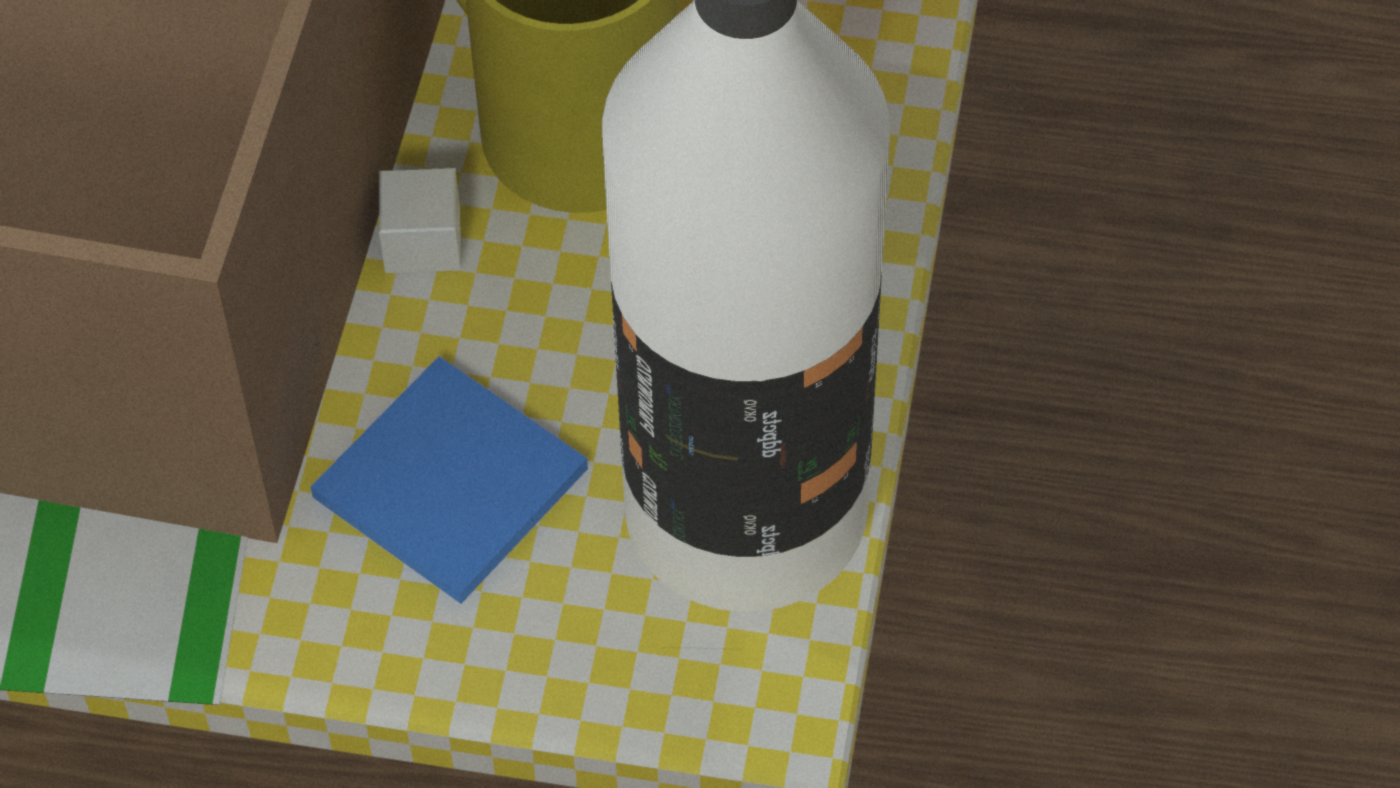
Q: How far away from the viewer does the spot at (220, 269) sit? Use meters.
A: 1.13
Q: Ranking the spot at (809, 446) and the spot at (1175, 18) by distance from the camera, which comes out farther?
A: spot at (1175, 18)
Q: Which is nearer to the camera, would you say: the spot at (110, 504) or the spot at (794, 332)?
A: spot at (794, 332)
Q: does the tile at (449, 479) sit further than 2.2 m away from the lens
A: No
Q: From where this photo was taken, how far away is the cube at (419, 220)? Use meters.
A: 1.31
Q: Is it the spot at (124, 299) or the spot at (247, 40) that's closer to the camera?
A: spot at (124, 299)
